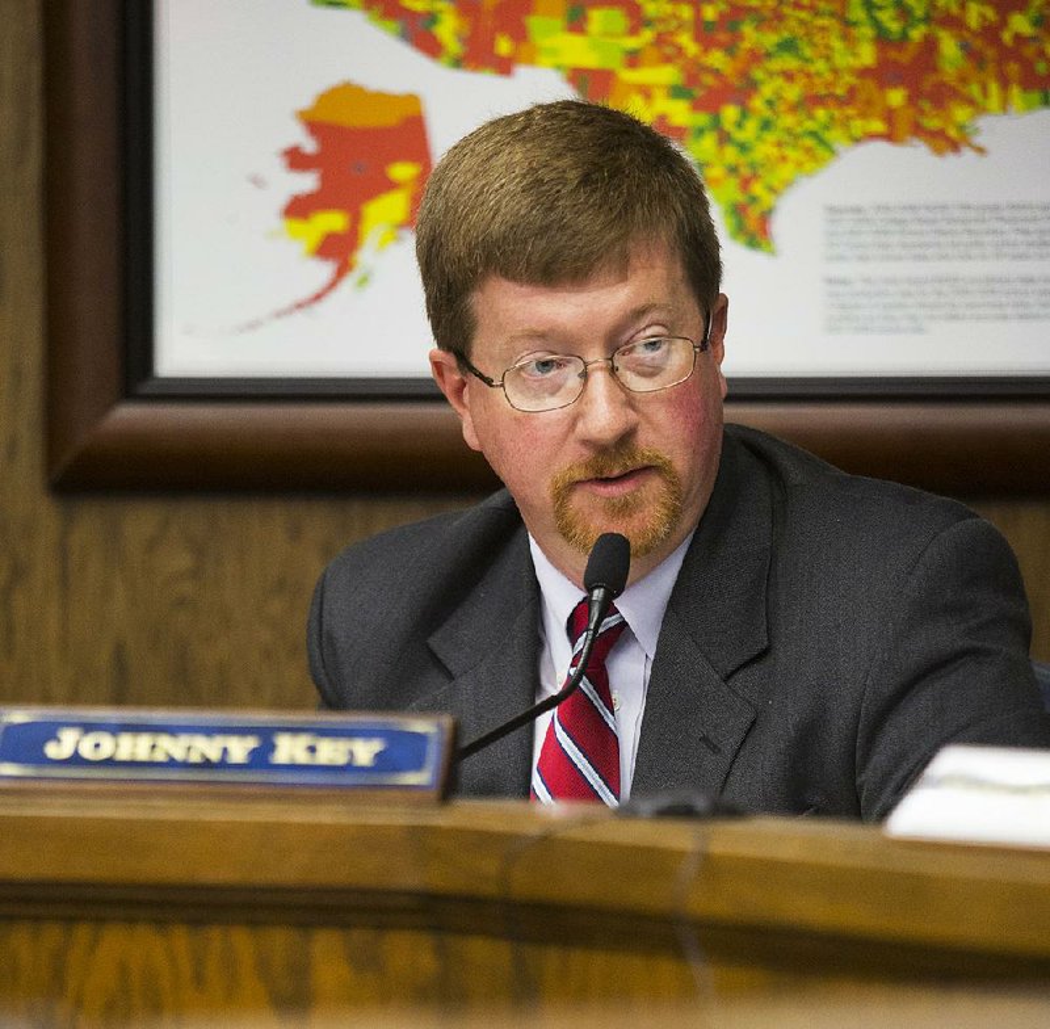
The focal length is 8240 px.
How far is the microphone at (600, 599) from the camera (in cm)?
493.7
